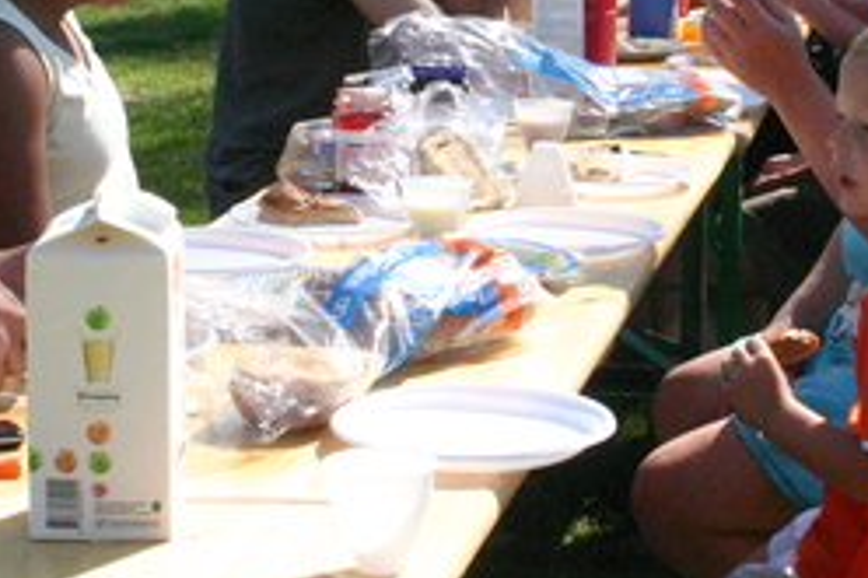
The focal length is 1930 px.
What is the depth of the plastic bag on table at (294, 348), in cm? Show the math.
Opposite edges: (185, 359), (380, 359)
Physical size ≈ 22.6 cm
Size in the image = 380 − 185 = 195 px
Distance from the camera = focal length × physical size ÷ size in the image = 1930 × 22.6 ÷ 195 = 223.7 cm
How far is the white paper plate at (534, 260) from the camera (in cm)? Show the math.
Opposite edges: (479, 234), (561, 292)
Physical size ≈ 14.4 cm
Size in the image = √((561 − 479)² + (292 − 234)²) = 100 px
Distance from the camera = focal length × physical size ÷ size in the image = 1930 × 14.4 ÷ 100 = 277.9 cm
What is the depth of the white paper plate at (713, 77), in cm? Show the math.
Opposite edges: (674, 53), (763, 107)
Physical size ≈ 24.1 cm
Size in the image = √((763 − 674)² + (107 − 53)²) = 104 px
Distance from the camera = focal length × physical size ÷ size in the image = 1930 × 24.1 ÷ 104 = 447.2 cm
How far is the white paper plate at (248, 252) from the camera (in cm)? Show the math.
Opposite edges: (183, 251), (314, 251)
Physical size ≈ 19.3 cm
Size in the image = 314 − 183 = 131 px
Distance from the camera = focal length × physical size ÷ size in the image = 1930 × 19.3 ÷ 131 = 284.3 cm
